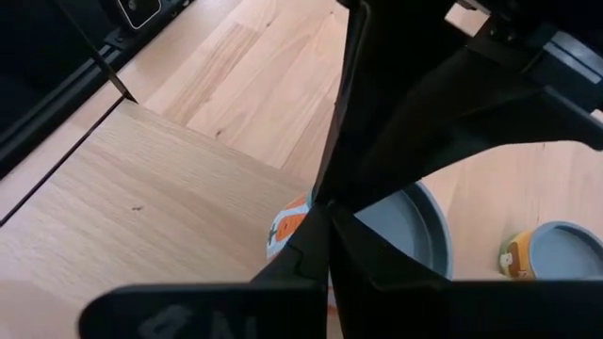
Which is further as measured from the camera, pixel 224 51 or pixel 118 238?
pixel 224 51

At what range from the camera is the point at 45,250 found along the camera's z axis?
179mm

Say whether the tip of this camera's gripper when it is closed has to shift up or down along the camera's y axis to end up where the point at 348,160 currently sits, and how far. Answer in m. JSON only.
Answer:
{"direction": "up", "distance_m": 0.021}

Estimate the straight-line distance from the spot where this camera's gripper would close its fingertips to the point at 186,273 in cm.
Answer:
11.3

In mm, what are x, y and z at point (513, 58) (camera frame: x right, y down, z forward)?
(55, -28, 77)

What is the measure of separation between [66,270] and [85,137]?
0.295ft

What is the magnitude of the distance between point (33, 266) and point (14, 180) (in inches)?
4.30

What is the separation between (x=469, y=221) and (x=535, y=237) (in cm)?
4.6

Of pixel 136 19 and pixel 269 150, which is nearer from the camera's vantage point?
pixel 269 150

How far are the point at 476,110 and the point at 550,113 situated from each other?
0.015m

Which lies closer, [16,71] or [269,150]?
[269,150]

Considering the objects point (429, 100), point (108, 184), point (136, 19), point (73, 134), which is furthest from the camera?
point (136, 19)

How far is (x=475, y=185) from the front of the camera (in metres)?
0.266

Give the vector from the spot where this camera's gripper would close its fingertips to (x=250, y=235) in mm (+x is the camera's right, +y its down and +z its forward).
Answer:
(-41, 24, 82)

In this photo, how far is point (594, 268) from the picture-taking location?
0.216 m

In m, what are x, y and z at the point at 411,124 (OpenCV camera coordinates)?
(0.033, -0.013, 0.089)

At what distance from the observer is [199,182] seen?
204 millimetres

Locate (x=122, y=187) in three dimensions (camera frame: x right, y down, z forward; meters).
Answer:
(-0.115, 0.013, 0.198)

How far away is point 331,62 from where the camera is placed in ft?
1.034

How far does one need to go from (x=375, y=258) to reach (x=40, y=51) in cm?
39.8

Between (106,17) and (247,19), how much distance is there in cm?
14.7

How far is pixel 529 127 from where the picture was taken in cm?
7.5

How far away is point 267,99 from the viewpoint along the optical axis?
0.291m

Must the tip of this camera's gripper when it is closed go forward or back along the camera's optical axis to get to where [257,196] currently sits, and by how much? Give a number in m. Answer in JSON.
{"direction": "forward", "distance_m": 0.093}

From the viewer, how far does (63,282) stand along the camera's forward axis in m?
0.172

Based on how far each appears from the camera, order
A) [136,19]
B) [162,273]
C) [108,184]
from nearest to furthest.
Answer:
1. [162,273]
2. [108,184]
3. [136,19]

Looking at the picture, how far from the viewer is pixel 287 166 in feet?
0.860
